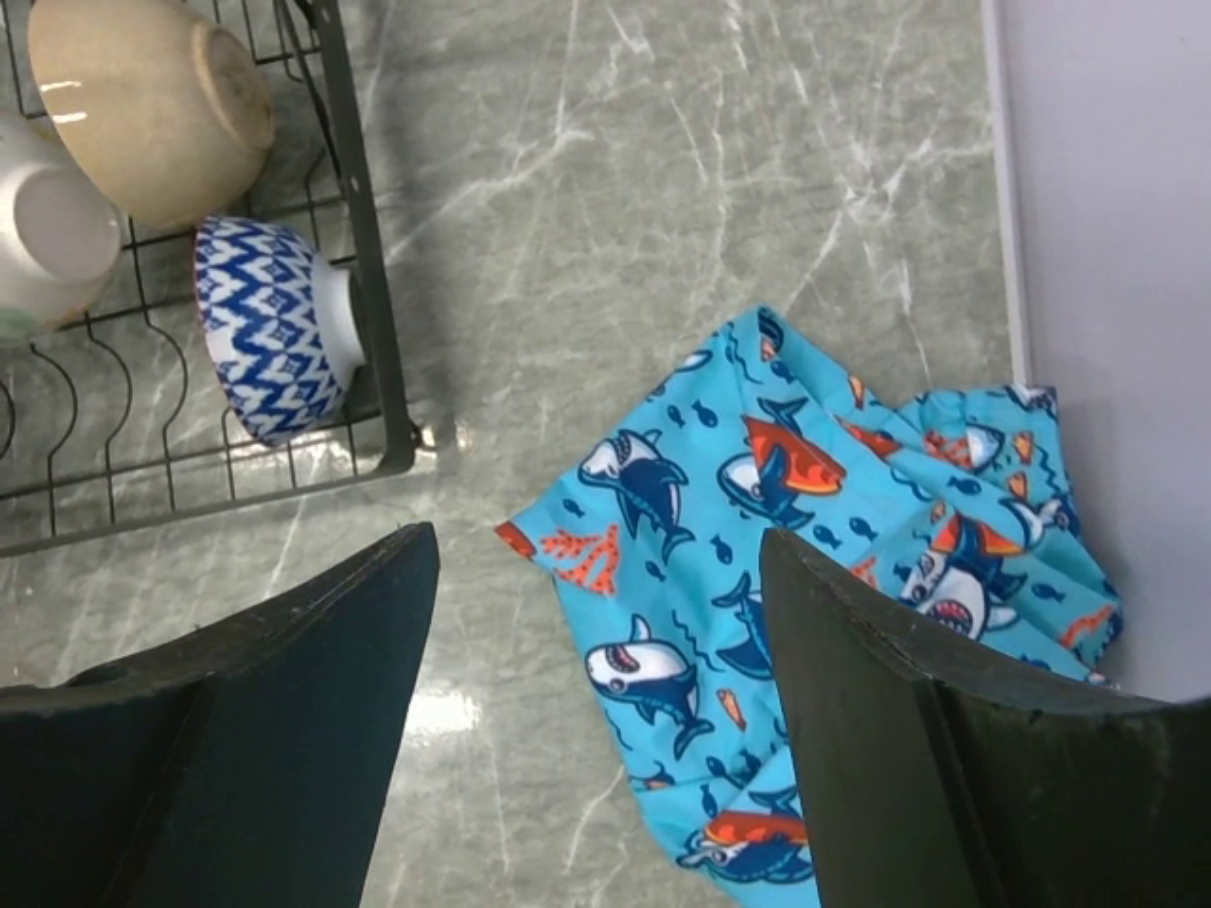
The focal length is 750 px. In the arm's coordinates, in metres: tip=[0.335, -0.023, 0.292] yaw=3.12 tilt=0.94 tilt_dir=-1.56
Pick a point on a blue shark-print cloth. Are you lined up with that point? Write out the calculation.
Blue shark-print cloth: pixel (939, 496)
Where the gripper would land if lowered straight down: (637, 516)
Offset right in the image ≈ 0.153 m
Offset up in the image ≈ 0.010 m
Image right, in the arm's axes = (cos(yaw), sin(yaw)) = (cos(3.12), sin(3.12)) = (-1.000, 0.022)
Image up, in the arm's axes = (-sin(yaw), cos(yaw)) = (-0.022, -1.000)
Move = offset right * image right + offset up * image up = 0.153 * (-1.000, 0.022) + 0.010 * (-0.022, -1.000) = (-0.153, -0.007) m
Goal = tip + move = (0.335, -0.023) + (-0.153, -0.007) = (0.182, -0.030) m
Length of the move = sqrt((-0.153)^2 + (-0.007)^2) = 0.153 m
Lined up (within 0.02 m)? 0.153 >= 0.02, so no
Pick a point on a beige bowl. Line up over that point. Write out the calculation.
Beige bowl: pixel (154, 93)
Where the gripper would land if lowered straight down: (637, 516)
Offset right in the image ≈ -0.223 m
Offset up in the image ≈ 0.198 m
Image right, in the arm's axes = (cos(yaw), sin(yaw)) = (cos(3.12), sin(3.12)) = (-1.000, 0.022)
Image up, in the arm's axes = (-sin(yaw), cos(yaw)) = (-0.022, -1.000)
Move = offset right * image right + offset up * image up = -0.223 * (-1.000, 0.022) + 0.198 * (-0.022, -1.000) = (0.219, -0.203) m
Goal = tip + move = (0.335, -0.023) + (0.219, -0.203) = (0.554, -0.226) m
Length of the move = sqrt(0.219^2 + (-0.203)^2) = 0.299 m
Lined up already (within 0.02 m)? 0.299 >= 0.02, so no
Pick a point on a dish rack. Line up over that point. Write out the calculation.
Dish rack: pixel (123, 436)
Where the gripper would land if lowered straight down: (637, 516)
Offset right in the image ≈ -0.305 m
Offset up in the image ≈ 0.046 m
Image right, in the arm's axes = (cos(yaw), sin(yaw)) = (cos(3.12), sin(3.12)) = (-1.000, 0.022)
Image up, in the arm's axes = (-sin(yaw), cos(yaw)) = (-0.022, -1.000)
Move = offset right * image right + offset up * image up = -0.305 * (-1.000, 0.022) + 0.046 * (-0.022, -1.000) = (0.304, -0.053) m
Goal = tip + move = (0.335, -0.023) + (0.304, -0.053) = (0.639, -0.076) m
Length of the move = sqrt(0.304^2 + (-0.053)^2) = 0.309 m
Lined up already (within 0.02 m)? 0.309 >= 0.02, so no
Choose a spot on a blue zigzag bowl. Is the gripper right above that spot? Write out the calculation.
Blue zigzag bowl: pixel (284, 345)
Where the gripper would land if lowered straight down: (637, 516)
Offset right in the image ≈ -0.157 m
Offset up in the image ≈ 0.079 m
Image right, in the arm's axes = (cos(yaw), sin(yaw)) = (cos(3.12), sin(3.12)) = (-1.000, 0.022)
Image up, in the arm's axes = (-sin(yaw), cos(yaw)) = (-0.022, -1.000)
Move = offset right * image right + offset up * image up = -0.157 * (-1.000, 0.022) + 0.079 * (-0.022, -1.000) = (0.155, -0.082) m
Goal = tip + move = (0.335, -0.023) + (0.155, -0.082) = (0.490, -0.105) m
Length of the move = sqrt(0.155^2 + (-0.082)^2) = 0.175 m
Lined up (within 0.02 m)? 0.175 >= 0.02, so no
